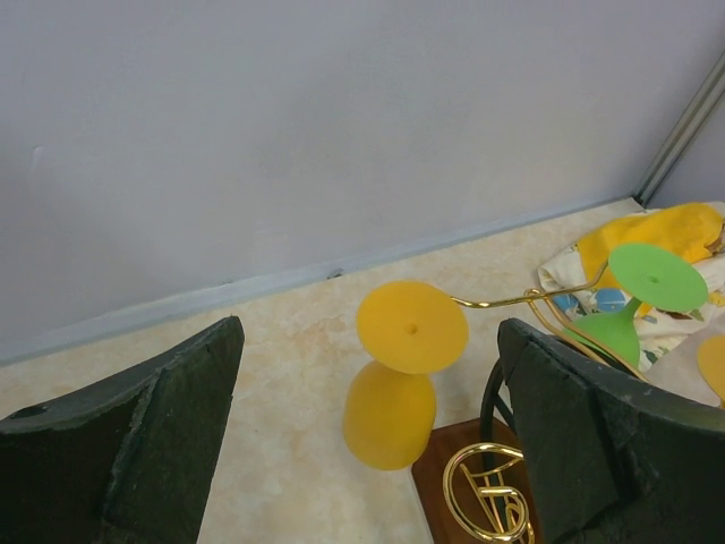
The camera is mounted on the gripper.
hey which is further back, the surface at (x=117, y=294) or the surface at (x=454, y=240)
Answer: The surface at (x=454, y=240)
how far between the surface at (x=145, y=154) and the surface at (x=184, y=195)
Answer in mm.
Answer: About 64 mm
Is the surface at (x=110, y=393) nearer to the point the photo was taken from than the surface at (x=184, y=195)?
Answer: Yes
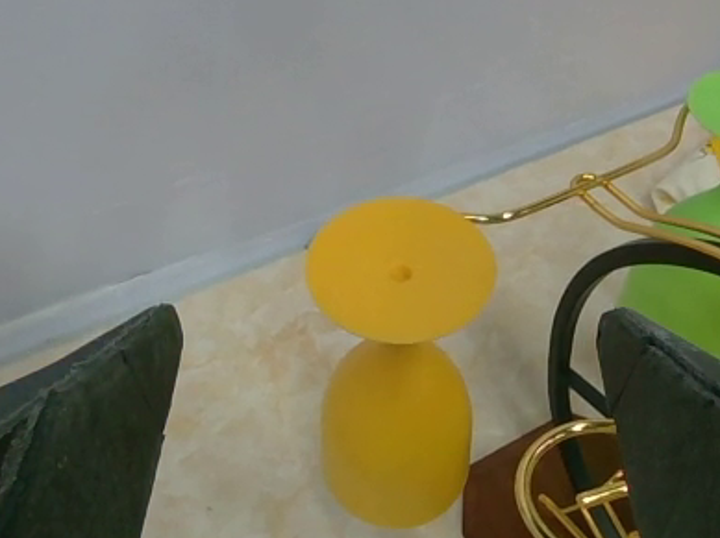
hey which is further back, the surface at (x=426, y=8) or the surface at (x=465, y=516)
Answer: The surface at (x=426, y=8)
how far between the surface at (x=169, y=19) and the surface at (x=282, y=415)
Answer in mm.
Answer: About 292 mm
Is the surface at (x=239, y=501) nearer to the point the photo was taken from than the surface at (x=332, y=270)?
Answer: No
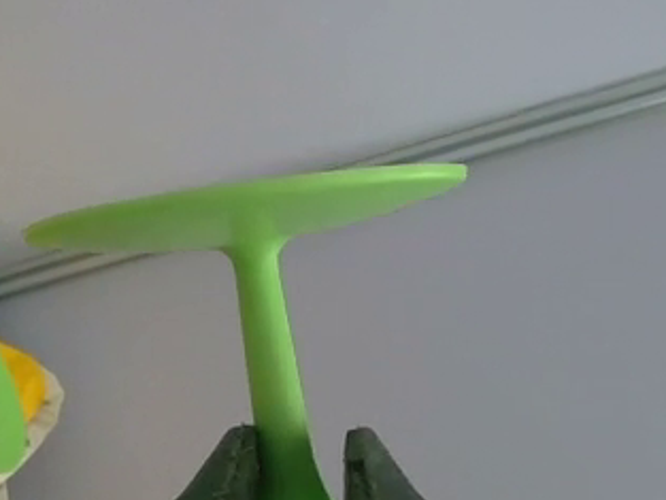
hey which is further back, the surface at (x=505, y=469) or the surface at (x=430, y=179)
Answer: The surface at (x=505, y=469)
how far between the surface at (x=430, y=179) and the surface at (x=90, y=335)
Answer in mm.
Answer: About 851 mm
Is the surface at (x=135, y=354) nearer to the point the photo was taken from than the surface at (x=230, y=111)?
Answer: No
